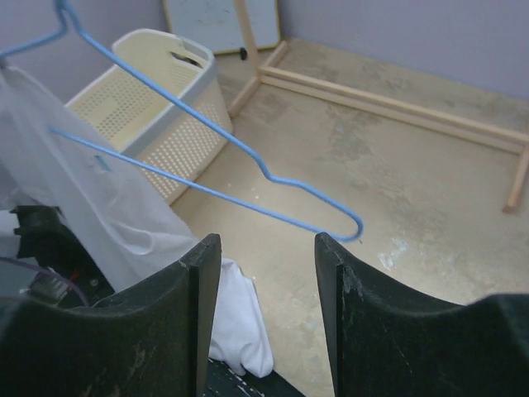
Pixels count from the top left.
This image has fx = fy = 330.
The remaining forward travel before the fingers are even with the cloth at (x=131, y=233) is 4.4 inches.
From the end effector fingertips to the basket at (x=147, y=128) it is 17.5 inches.
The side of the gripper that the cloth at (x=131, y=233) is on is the left.
